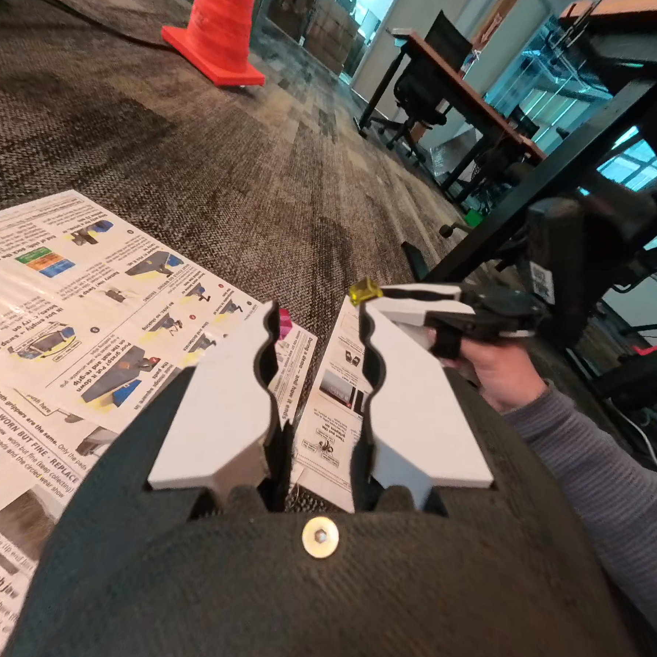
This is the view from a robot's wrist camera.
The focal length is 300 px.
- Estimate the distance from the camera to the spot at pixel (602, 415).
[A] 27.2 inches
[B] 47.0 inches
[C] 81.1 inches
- B
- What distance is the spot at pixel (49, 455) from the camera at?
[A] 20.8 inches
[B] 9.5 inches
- B
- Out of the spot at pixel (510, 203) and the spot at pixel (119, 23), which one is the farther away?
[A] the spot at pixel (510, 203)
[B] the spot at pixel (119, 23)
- B
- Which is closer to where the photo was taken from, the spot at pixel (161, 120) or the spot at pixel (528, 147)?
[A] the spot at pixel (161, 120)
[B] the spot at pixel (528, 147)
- A
